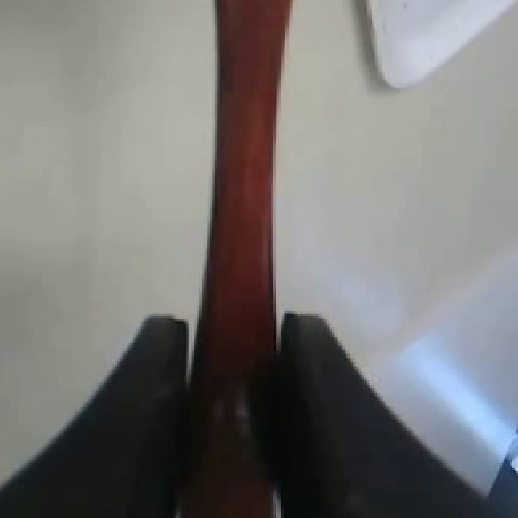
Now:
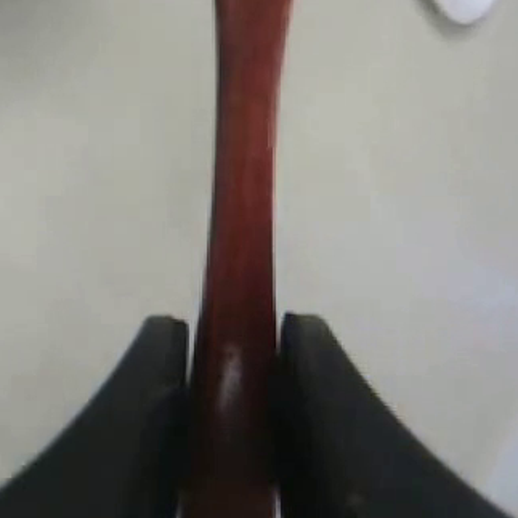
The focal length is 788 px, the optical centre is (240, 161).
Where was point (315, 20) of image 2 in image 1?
hidden
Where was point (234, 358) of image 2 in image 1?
moved
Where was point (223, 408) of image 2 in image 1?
moved
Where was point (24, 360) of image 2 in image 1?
out of view
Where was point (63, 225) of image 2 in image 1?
out of view
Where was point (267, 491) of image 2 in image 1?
on the gripper
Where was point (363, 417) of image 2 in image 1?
on the gripper
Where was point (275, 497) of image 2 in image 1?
on the gripper
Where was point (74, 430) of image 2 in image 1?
on the gripper
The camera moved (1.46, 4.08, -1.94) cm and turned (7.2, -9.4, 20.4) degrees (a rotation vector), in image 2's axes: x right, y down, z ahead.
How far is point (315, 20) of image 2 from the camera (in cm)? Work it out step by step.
Same point in image 1: hidden, so can't triangulate
Estimated depth ≈ 31.2 cm
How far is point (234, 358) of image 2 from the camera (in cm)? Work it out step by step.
Same point in image 1: it moved, so can't triangulate
Estimated depth ≈ 10.3 cm
